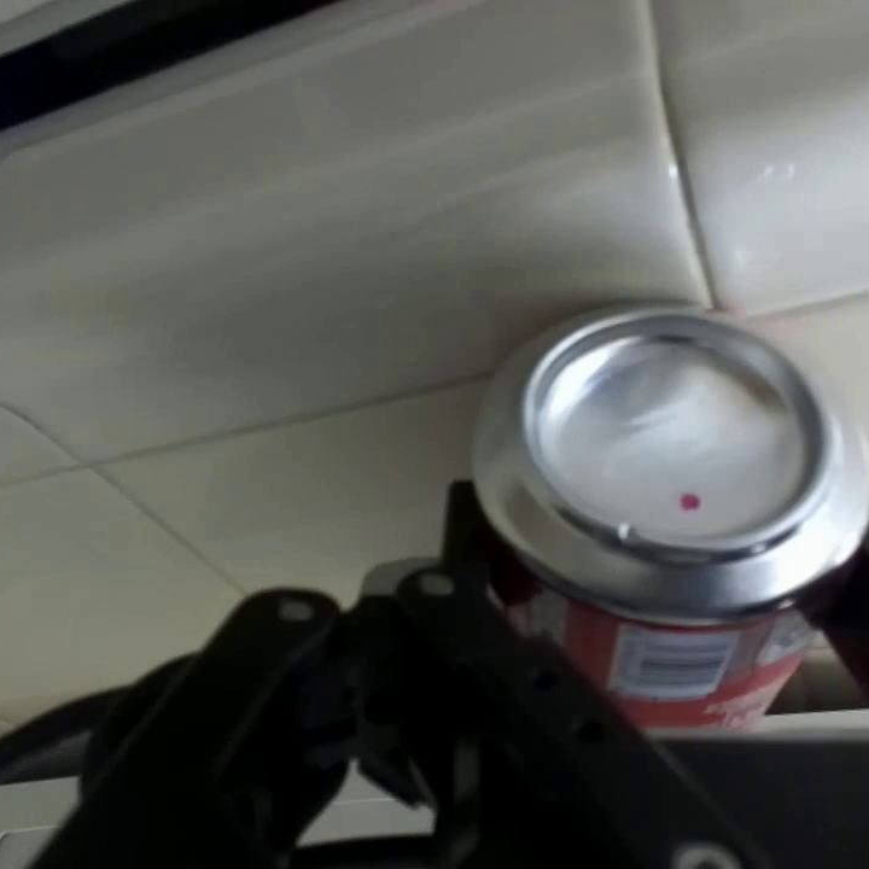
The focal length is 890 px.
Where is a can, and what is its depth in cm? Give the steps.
Location: (676, 468)
Edge pixels: (492, 385), (814, 611)
Size in the image = √((814 - 492)² + (611 - 385)²) = 393 px
Physical size ≈ 6.5 cm
Depth = focal length · physical size / size in the image = 890 · 6.5 / 393 = 14.7 cm
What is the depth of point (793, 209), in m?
0.144
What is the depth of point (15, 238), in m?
0.177
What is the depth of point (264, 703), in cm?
9.7
